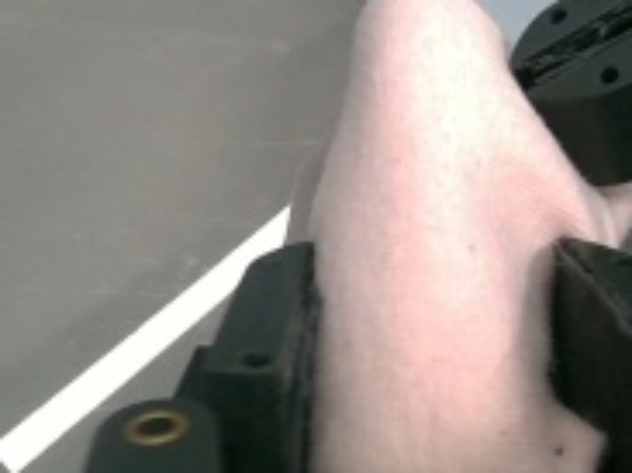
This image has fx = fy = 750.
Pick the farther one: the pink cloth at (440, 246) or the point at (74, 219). point at (74, 219)
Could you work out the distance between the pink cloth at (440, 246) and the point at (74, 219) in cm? 6
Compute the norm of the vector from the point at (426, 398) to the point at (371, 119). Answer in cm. 4
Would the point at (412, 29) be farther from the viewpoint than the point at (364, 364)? Yes.
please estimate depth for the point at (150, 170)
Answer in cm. 13
